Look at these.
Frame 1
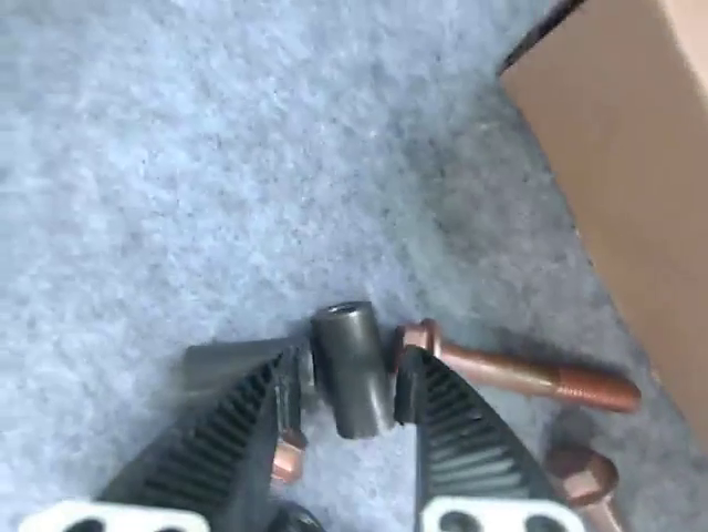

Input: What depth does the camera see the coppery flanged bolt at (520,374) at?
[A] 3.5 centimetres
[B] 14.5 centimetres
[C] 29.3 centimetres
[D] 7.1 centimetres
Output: [B] 14.5 centimetres
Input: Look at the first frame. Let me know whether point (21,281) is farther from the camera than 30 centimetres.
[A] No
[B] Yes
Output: [A] No
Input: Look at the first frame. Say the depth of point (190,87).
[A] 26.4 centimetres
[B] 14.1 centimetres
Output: [B] 14.1 centimetres
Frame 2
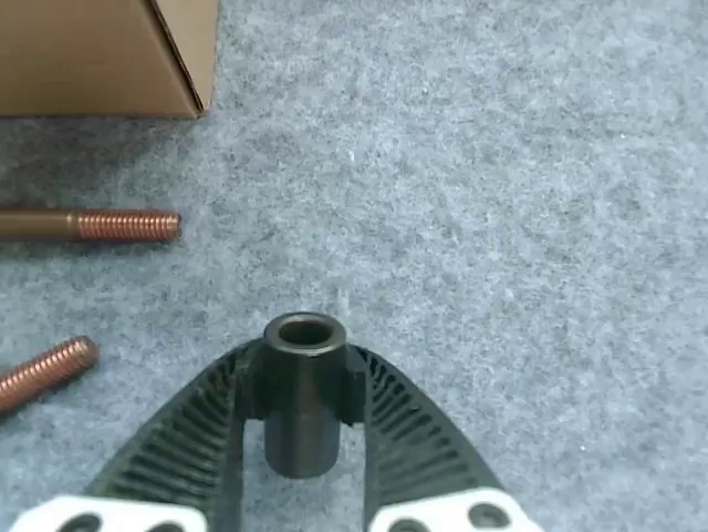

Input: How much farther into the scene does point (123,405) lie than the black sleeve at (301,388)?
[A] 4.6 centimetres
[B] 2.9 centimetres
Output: [B] 2.9 centimetres
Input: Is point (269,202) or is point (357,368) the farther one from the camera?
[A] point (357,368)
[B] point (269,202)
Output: [B] point (269,202)
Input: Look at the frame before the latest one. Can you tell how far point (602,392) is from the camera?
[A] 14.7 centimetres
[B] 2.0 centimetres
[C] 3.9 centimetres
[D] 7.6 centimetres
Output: [A] 14.7 centimetres
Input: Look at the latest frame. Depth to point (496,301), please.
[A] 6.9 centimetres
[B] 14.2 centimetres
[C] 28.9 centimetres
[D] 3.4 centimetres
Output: [B] 14.2 centimetres
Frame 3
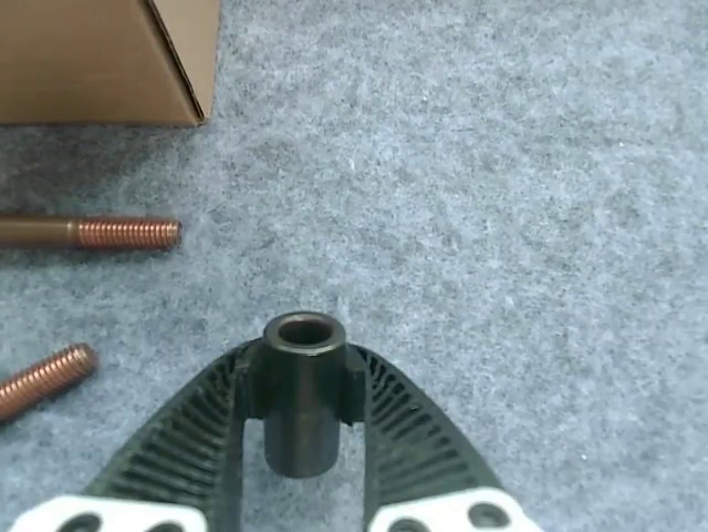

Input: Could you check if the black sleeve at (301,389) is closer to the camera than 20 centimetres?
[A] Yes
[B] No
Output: [A] Yes
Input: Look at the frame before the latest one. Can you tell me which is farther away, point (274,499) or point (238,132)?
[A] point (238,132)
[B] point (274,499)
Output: [A] point (238,132)
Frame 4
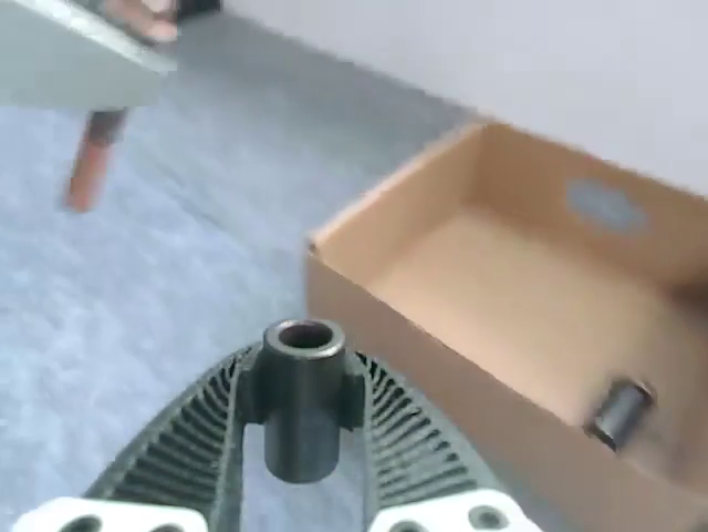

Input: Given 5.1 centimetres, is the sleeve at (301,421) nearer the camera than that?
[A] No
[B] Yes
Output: [A] No
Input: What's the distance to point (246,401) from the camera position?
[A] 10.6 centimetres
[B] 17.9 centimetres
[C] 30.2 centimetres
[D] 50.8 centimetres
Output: [A] 10.6 centimetres
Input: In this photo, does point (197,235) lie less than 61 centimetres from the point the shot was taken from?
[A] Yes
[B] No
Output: [A] Yes
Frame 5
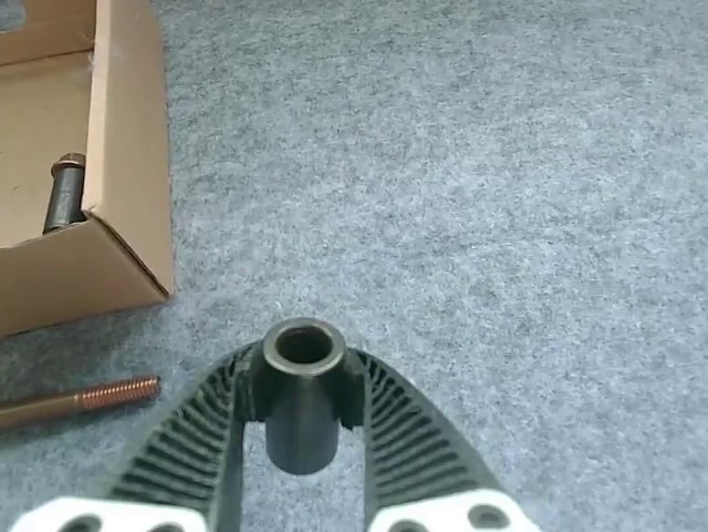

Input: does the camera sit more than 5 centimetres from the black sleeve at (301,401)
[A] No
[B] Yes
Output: [B] Yes
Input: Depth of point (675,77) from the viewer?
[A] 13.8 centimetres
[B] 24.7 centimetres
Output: [B] 24.7 centimetres
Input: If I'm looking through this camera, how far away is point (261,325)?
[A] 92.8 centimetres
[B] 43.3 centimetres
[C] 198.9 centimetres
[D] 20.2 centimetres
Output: [D] 20.2 centimetres
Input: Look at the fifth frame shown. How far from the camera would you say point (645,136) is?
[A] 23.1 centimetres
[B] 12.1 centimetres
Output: [A] 23.1 centimetres
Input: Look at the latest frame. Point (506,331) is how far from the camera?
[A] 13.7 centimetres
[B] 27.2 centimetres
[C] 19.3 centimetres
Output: [C] 19.3 centimetres
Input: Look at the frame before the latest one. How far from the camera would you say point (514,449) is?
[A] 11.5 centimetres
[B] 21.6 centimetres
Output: [B] 21.6 centimetres
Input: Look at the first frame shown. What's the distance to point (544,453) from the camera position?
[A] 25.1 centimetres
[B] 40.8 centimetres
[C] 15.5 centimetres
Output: [C] 15.5 centimetres
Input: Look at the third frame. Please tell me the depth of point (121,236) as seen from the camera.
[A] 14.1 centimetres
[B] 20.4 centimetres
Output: [A] 14.1 centimetres
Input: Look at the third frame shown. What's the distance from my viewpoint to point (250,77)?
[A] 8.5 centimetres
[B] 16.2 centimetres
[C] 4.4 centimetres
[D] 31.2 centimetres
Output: [B] 16.2 centimetres
